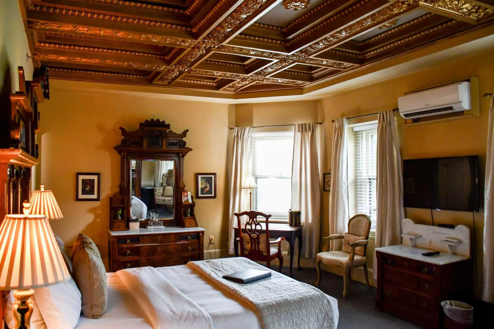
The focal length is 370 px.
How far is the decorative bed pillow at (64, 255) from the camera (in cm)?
277.0
